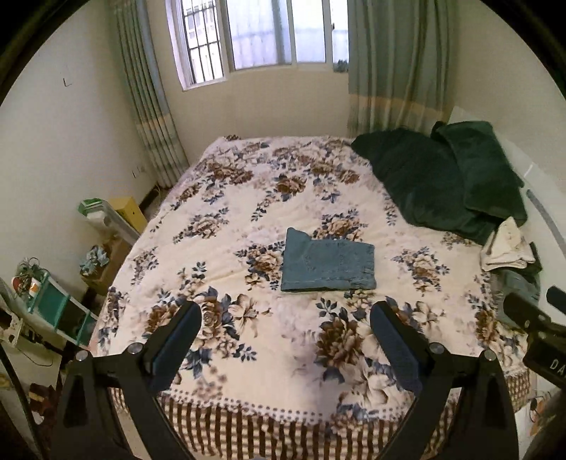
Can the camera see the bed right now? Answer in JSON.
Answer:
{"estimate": true}
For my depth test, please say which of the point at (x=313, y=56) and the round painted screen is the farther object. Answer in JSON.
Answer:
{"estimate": null}
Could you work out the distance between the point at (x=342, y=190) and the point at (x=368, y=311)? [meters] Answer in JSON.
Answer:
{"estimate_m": 0.613}
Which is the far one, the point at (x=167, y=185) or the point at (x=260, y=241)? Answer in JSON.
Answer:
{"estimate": "point at (x=167, y=185)"}
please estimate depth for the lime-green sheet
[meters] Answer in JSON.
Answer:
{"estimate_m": null}
